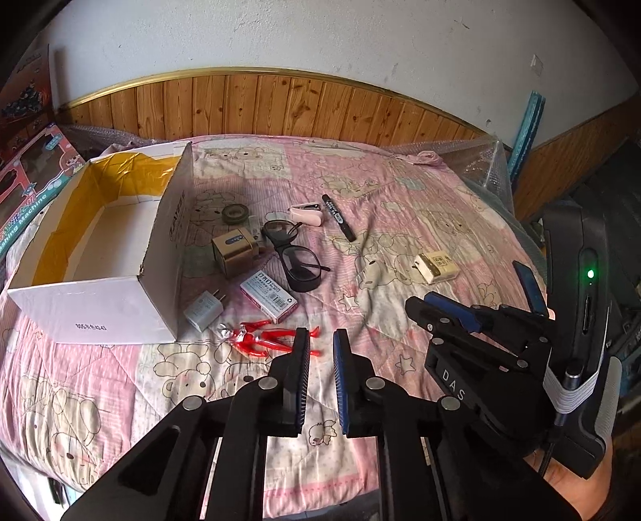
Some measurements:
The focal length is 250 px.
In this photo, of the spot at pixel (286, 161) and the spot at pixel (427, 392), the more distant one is the spot at pixel (286, 161).
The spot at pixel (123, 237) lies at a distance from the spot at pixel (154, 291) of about 24.3 centimeters.
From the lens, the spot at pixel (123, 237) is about 32.2 centimeters away.
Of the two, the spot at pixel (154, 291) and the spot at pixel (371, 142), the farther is the spot at pixel (371, 142).
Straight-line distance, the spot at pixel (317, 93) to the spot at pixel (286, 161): 24.5 centimeters.
